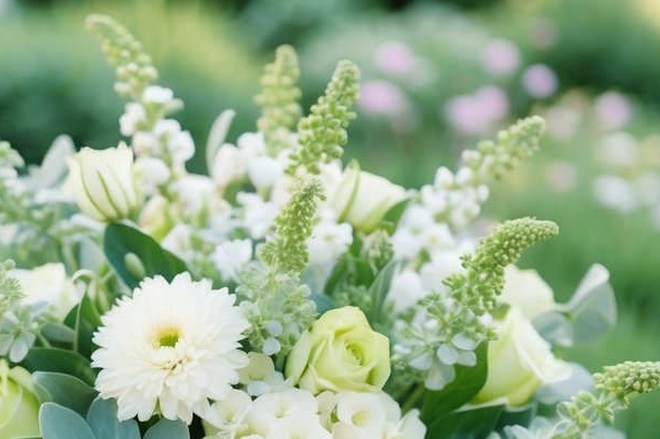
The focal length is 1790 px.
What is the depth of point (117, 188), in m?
0.84
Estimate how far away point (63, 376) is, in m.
0.79
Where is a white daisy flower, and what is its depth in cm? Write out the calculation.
Location: (169, 348)
Endpoints: (101, 394), (237, 305)
Span in the image = sqrt((237 - 101)**2 + (394 - 305)**2) = 163 px
Physical span ~ 6.9 cm
Distance = focal length * physical span / span in the image = 1790 * 6.9 / 163 = 75.8 cm
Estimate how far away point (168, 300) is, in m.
0.76
